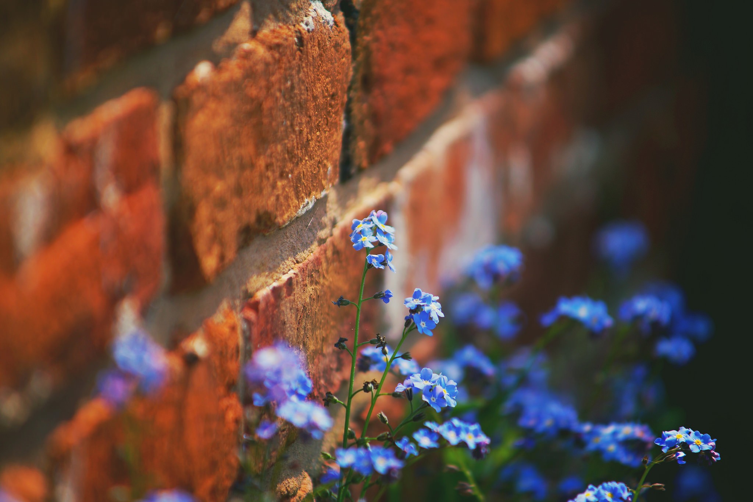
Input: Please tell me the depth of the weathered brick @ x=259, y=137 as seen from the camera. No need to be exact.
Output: Looking through the camera, the weathered brick @ x=259, y=137 is about 0.34 metres away.
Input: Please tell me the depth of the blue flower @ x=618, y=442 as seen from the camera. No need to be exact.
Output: Looking through the camera, the blue flower @ x=618, y=442 is about 0.45 metres away.
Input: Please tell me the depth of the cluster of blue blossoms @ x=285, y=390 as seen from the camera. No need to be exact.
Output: Looking through the camera, the cluster of blue blossoms @ x=285, y=390 is about 0.34 metres away.
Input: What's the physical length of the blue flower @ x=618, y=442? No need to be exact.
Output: The real-world length of the blue flower @ x=618, y=442 comes to approximately 0.03 metres.
